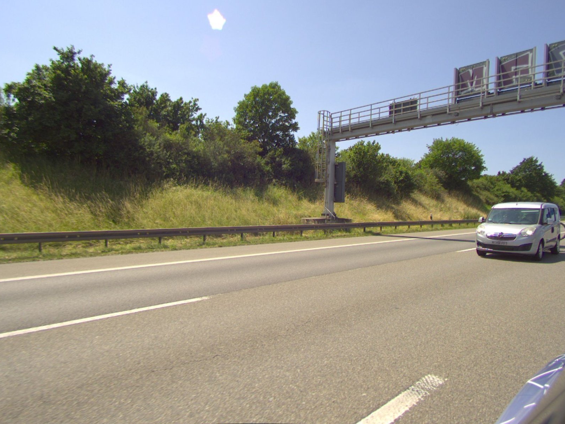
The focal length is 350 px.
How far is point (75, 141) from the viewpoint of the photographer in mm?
18582

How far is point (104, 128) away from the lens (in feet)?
62.8

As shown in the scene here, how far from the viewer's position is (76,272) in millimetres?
7832

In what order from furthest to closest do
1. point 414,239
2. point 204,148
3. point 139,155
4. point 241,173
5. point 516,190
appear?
point 516,190 → point 241,173 → point 204,148 → point 139,155 → point 414,239

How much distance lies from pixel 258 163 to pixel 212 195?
6734 millimetres

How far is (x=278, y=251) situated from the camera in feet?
41.1

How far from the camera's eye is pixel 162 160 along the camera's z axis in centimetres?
2217

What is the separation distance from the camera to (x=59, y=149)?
19.8m

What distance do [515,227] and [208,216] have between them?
1378cm

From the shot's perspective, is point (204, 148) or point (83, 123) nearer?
point (83, 123)

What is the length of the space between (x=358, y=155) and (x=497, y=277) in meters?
30.1

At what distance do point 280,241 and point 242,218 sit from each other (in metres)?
4.67

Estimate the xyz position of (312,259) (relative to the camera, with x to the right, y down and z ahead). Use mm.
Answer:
(889, 1357, 10612)

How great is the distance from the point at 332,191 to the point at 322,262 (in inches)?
588

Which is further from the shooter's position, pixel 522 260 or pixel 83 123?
pixel 83 123

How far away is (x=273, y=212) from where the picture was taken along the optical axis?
2286cm

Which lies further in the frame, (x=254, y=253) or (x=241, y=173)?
(x=241, y=173)

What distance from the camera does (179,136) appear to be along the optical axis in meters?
23.6

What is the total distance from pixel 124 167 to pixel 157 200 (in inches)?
136

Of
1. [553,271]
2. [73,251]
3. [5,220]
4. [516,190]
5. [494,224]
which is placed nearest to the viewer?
[553,271]

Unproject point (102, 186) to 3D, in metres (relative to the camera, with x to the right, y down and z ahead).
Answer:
(-9.64, -1.34, 18.15)

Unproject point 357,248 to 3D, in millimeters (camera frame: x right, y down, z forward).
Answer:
(2868, 1351, 13812)

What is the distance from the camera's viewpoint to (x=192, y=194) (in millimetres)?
21081
